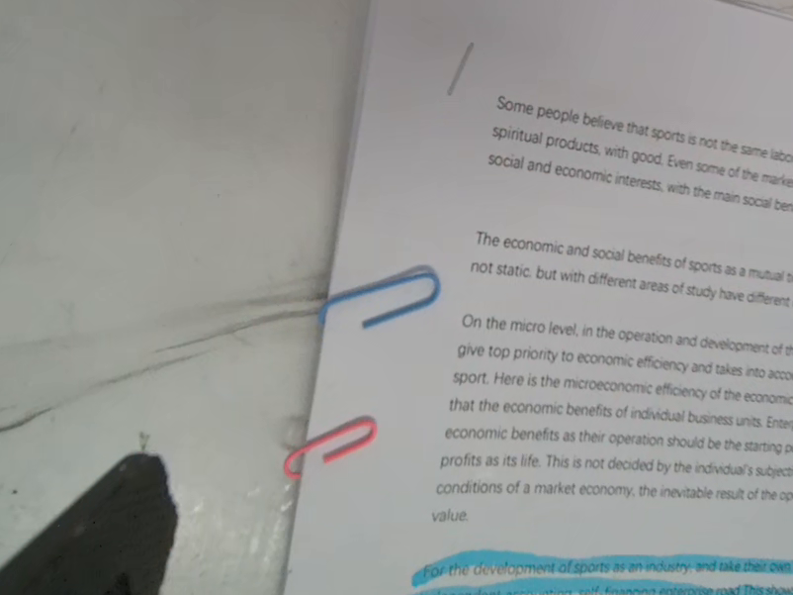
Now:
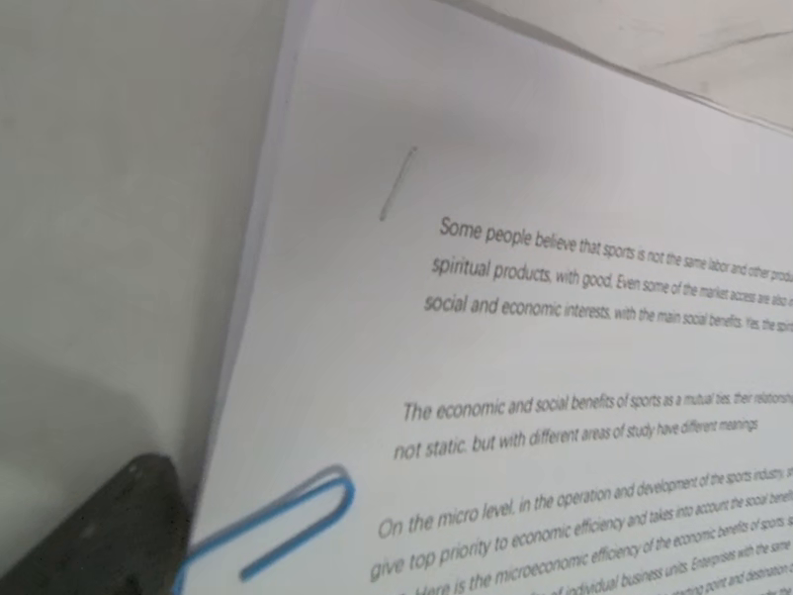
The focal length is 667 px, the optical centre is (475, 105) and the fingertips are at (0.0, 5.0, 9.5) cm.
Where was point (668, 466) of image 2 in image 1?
[734, 328]
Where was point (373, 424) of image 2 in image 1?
[451, 241]
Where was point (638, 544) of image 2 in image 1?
[704, 389]
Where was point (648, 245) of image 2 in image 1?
[699, 131]
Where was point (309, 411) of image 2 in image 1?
[404, 222]
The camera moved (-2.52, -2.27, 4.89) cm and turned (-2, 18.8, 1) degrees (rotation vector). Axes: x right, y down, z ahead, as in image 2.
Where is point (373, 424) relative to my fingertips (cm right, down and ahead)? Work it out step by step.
Same point in image 1: (451, 241)
Lens distortion: small
Without the rotation = (451, 241) rotated by (2, -18.8, -1) degrees = (224, 228)
Shift in y = 228 - 424 = -196 px
Pixels from centre = 228 - 105 = 123 px
Depth = (focal length * move down - pixels from centre * move ahead) / shift = (667 * (-2.27) - 123 * 4.89) / (-196) = (-1514.09 - 601.47) / (-196) = -2115.56 / (-196) = 10.8 cm
Right of the camera ≈ -1.7 cm
Down from the camera ≈ 4.8 cm
Offset = (right, down, depth) - fingertips = (-1.7, 4.8, 10.8) - (0.0, 5.0, 9.5) = (-1.7, -0.2, 1.3) cm
Between the fingers? maybe
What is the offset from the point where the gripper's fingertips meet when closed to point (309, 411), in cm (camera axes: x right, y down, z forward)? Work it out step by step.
Same point in image 1: (404, 222)
Lens distortion: small
Without the rotation = (404, 222) rotated by (2, -18.8, -1) degrees = (169, 211)
Shift in y = 211 - 411 = -200 px
Pixels from centre = 211 - 105 = 106 px
Depth = (focal length * move down - pixels from centre * move ahead) / shift = (667 * (-2.27) - 106 * 4.89) / (-200) = (-1514.09 - 518.34) / (-200) = -2032.43 / (-200) = 10.2 cm
Right of the camera ≈ -2.6 cm
Down from the camera ≈ 4.4 cm
Offset = (right, down, depth) - fingertips = (-2.6, 4.4, 10.2) - (0.0, 5.0, 9.5) = (-2.6, -0.6, 0.7) cm
Between the fingers? maybe
